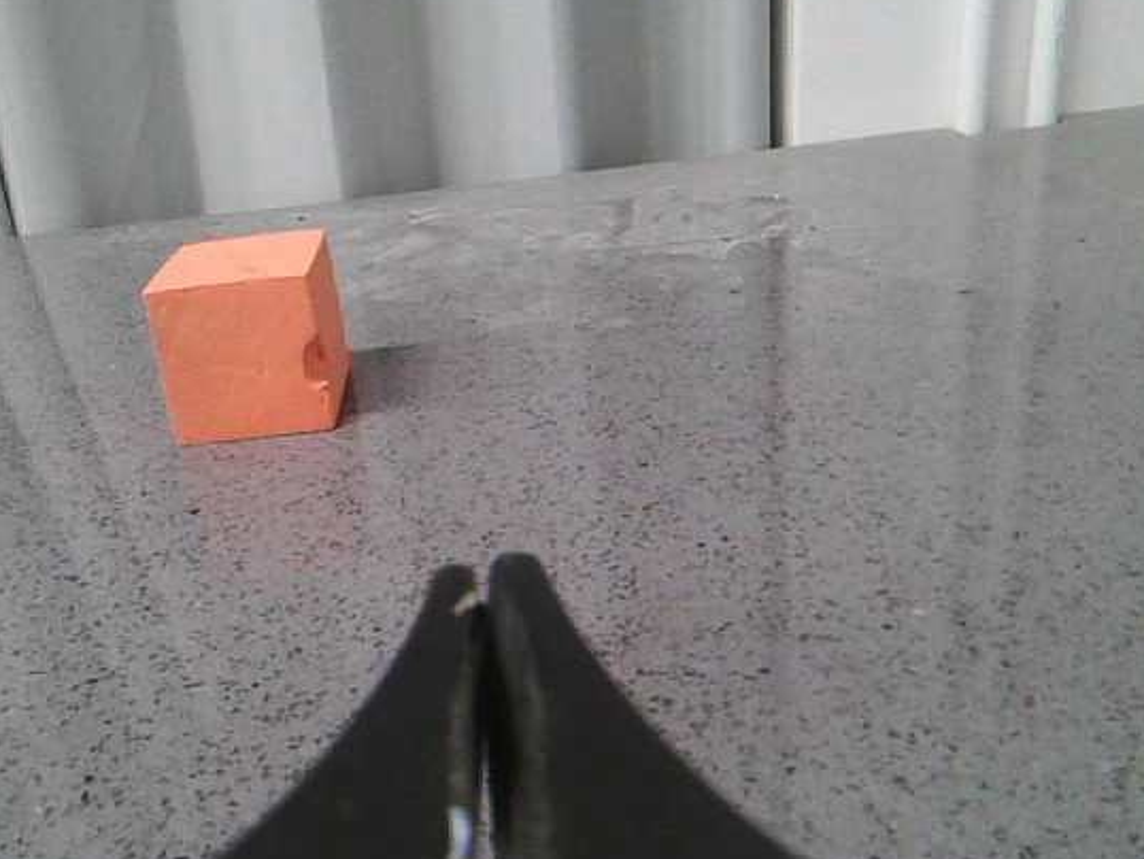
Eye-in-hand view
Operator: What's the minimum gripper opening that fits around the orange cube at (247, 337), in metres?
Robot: To fit around the orange cube at (247, 337), the fingers should spread 0.072 m.
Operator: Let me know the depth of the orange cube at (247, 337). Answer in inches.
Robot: From the lens, the orange cube at (247, 337) is about 14.9 in away.
